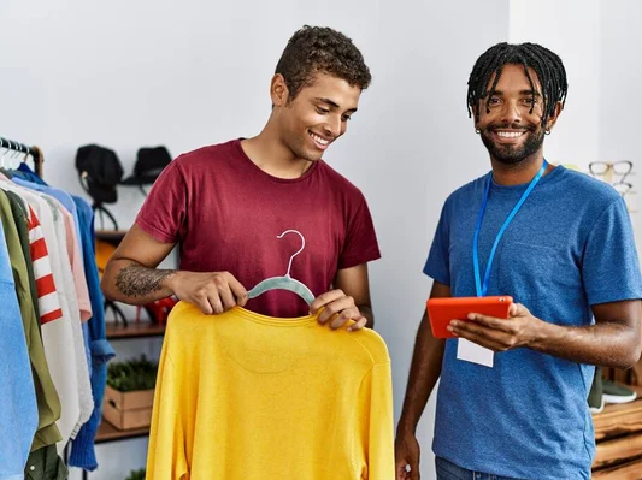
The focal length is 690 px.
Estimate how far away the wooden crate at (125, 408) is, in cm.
316.6
